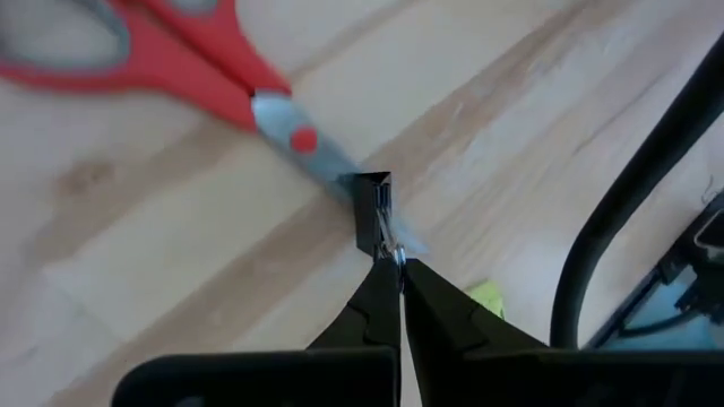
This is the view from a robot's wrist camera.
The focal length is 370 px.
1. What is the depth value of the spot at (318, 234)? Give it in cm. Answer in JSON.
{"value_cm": 15.0}
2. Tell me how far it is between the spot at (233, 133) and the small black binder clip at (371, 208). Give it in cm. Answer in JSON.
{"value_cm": 5.7}
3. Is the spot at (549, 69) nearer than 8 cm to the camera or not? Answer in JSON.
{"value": false}
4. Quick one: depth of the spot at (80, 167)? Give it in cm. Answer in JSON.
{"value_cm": 11.6}
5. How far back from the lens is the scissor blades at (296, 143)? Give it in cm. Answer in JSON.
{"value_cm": 13.5}
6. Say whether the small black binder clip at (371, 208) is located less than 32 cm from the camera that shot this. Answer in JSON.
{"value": true}
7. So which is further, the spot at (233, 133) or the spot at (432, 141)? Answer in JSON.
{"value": "spot at (432, 141)"}
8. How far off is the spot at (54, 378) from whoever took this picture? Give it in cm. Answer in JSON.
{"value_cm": 12.0}
